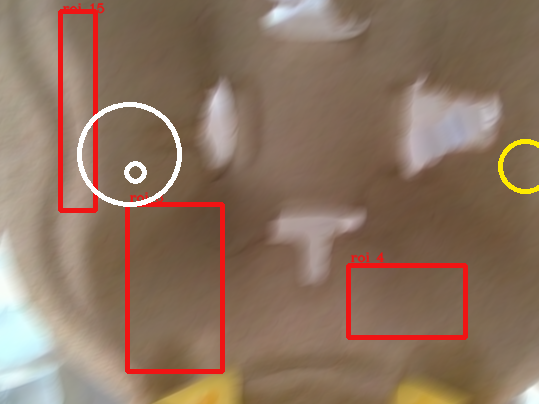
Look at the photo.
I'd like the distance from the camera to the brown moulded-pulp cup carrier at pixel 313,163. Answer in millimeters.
Looks like 119 millimetres.
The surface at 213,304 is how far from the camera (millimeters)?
101 millimetres.
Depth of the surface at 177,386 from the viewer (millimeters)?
The camera is 93 millimetres from the surface at 177,386.
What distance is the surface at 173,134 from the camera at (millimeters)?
Roughly 105 millimetres from the viewpoint.
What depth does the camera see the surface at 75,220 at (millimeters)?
The depth is 88 millimetres.
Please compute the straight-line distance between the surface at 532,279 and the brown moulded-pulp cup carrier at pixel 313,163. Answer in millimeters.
57 millimetres
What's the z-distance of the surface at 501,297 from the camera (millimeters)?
Roughly 87 millimetres.
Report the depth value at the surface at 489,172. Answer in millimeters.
90 millimetres from the camera.
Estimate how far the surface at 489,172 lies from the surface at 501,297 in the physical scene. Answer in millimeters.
Roughly 24 millimetres.
